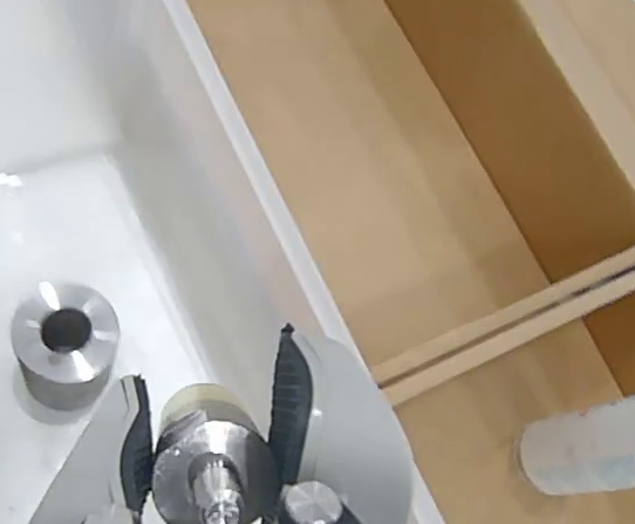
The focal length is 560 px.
Calculate the distance from the surface at (279, 110) to the small silver cylinder at (67, 349).
That's roughly 19 cm.

Calculate the distance from the surface at (513, 382) to the surface at (395, 204).
That's roughly 12 cm.

Calculate the distance from the surface at (39, 331) to the surface at (537, 19).
That's roughly 31 cm.

Calculate the distance from the surface at (274, 338) to the surface at (452, 346).
That's roughly 7 cm.

Is the surface at (452, 346) nearer the camera than the surface at (39, 331), or is it the reverse?
Closer: the surface at (39, 331)

